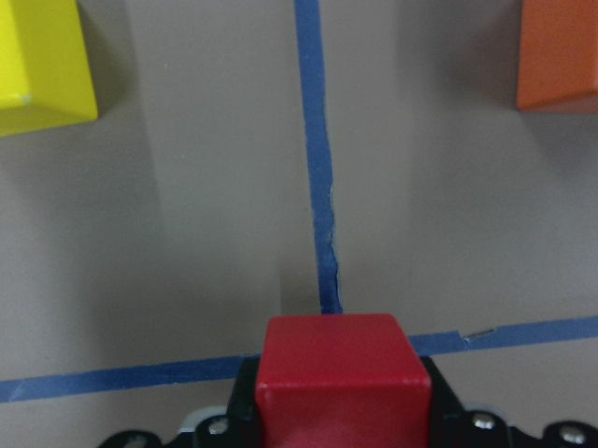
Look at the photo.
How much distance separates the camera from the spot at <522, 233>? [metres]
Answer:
Approximately 0.18 metres
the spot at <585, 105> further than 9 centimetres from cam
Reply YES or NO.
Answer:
YES
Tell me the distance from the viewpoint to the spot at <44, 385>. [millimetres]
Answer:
Approximately 187 millimetres
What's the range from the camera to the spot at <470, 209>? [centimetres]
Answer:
Approximately 18 centimetres
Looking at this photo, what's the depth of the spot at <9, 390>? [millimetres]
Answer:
Approximately 187 millimetres
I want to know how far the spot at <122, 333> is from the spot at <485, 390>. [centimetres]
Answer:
Approximately 16 centimetres
